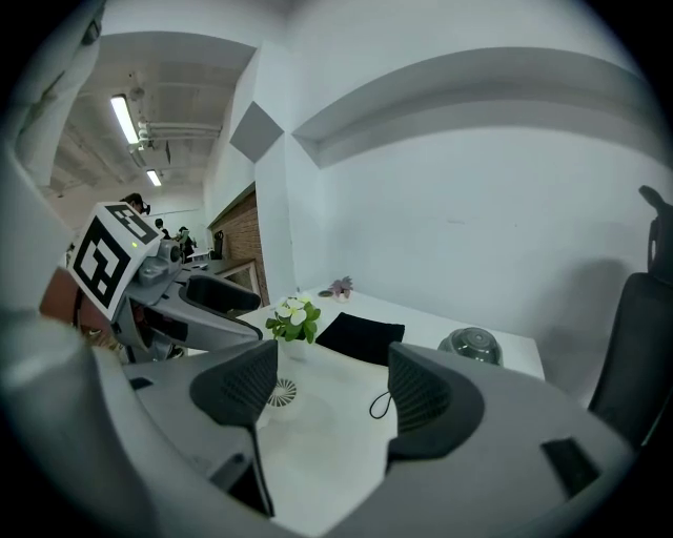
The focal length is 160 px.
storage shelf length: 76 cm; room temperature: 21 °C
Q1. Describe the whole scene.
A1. A gripper with dark ribbed pads reaches over a white table against a white wall. On the table are a plant with white flowers, a flat black item with a thin loop, and a shiny rounded object. Another gripper with a black-and-white marker cube is at the left, with a larger room behind it.

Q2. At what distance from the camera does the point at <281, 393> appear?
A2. Maybe 19.6 centimetres.

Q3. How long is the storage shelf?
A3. 76 cm

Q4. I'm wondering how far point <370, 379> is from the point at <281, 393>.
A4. roughly 16.2 centimetres

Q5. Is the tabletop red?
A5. No, it's white.

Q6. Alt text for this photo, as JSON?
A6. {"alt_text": "Wrist-camera view of a white table with a potted plant, a folded black item and a rounded shiny object, framed by gripper jaws."}

